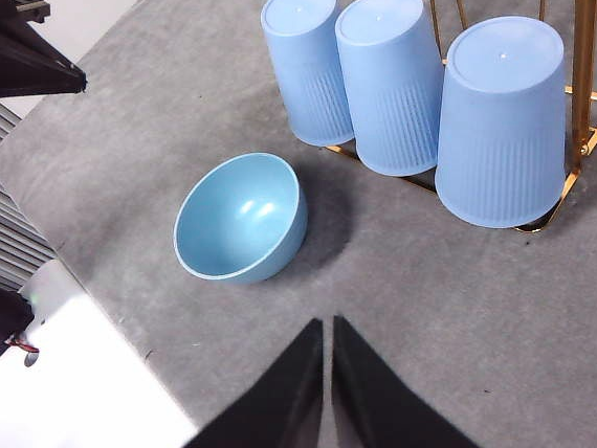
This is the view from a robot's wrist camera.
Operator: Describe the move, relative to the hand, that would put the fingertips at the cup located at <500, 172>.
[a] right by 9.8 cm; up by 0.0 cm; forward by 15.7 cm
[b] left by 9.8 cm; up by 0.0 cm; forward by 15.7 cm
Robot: a
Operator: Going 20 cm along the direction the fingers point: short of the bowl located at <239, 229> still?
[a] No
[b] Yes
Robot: b
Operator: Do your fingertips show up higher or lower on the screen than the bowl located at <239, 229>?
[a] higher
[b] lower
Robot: b
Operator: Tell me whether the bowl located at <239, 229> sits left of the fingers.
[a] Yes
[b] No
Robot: a
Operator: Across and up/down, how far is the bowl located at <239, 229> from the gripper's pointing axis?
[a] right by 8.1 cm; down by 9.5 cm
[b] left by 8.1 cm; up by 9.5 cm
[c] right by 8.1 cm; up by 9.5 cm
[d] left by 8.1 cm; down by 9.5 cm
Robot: d
